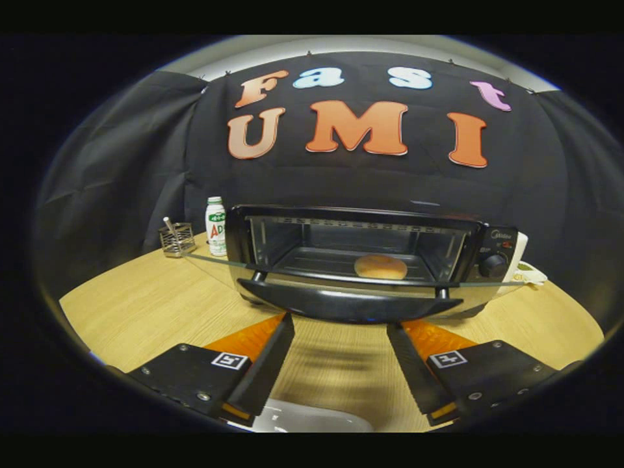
Q1. Can you estimate how far the black toaster oven located at (492, 250) is from the spot at (184, 329)? Tell me briefly.
A1. approx 425 millimetres

Q2. Please compute the straight-line distance between the spot at (295, 194) and the spot at (210, 318). Answer in a sentence.
A2. I'd say 636 millimetres.

Q3. how much behind the black toaster oven located at (492, 250) is the spot at (295, 194)
Tell me briefly.
A3. About 644 millimetres.

Q4. Is the spot at (363, 373) more remote from the camera than the spot at (210, 318)?
A4. No.

